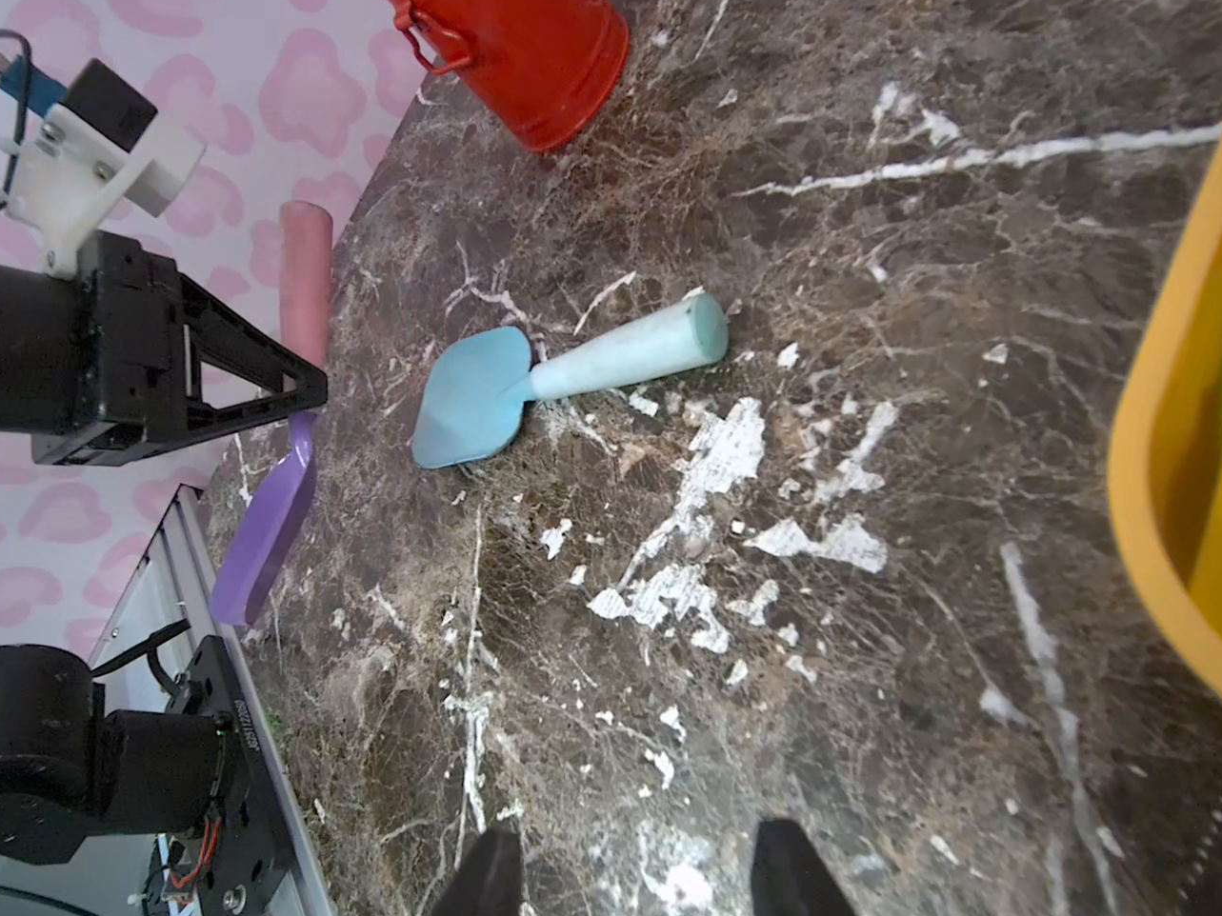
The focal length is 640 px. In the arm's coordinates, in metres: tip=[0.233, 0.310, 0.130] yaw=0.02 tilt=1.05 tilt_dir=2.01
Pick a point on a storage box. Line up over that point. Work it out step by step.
Storage box: at (1151, 562)
Spot straight below the gripper: (872, 853)
Error right in the picture ≈ 0.075 m
Error up in the picture ≈ 0.044 m
Picture right, in the arm's axes = (cos(yaw), sin(yaw)) = (cos(0.02), sin(0.02)) = (1.000, 0.020)
Picture up, in the arm's axes = (-sin(yaw), cos(yaw)) = (-0.020, 1.000)
Move = error right · picture right + error up · picture up = 0.075 · (1.000, 0.020) + 0.044 · (-0.020, 1.000) = (0.074, 0.045) m
New position = tip + move = (0.233, 0.310) + (0.074, 0.045) = (0.307, 0.355) m
Length of the move = √(0.074² + 0.045²) = 0.087 m
Lined up before moving (within 0.02 m)? 0.087 ≥ 0.02, so no
